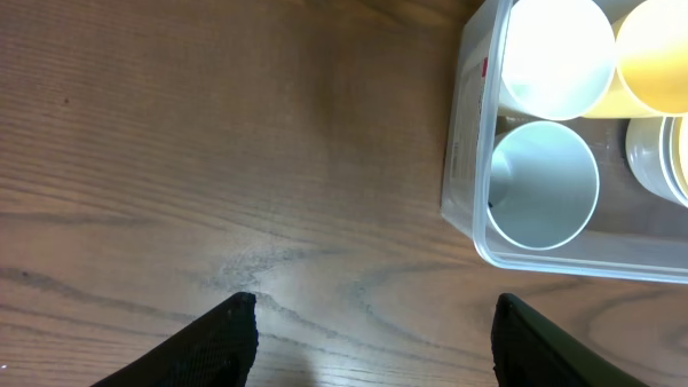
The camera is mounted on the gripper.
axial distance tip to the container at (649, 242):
0.20 m
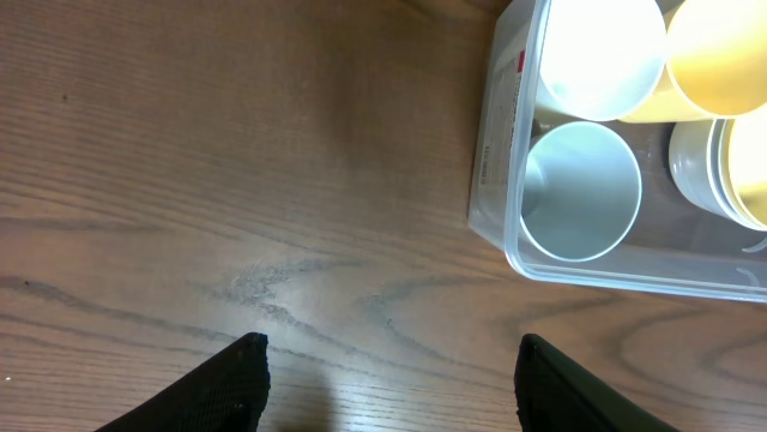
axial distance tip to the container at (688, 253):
0.21 m
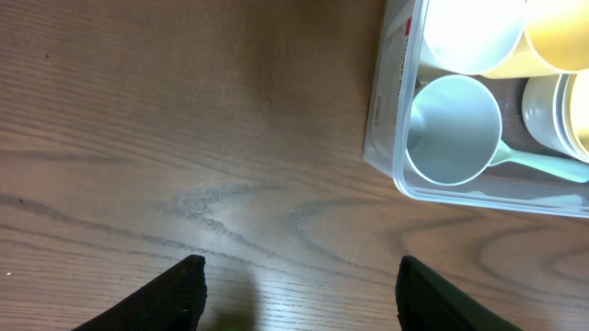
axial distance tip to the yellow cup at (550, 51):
0.17 m
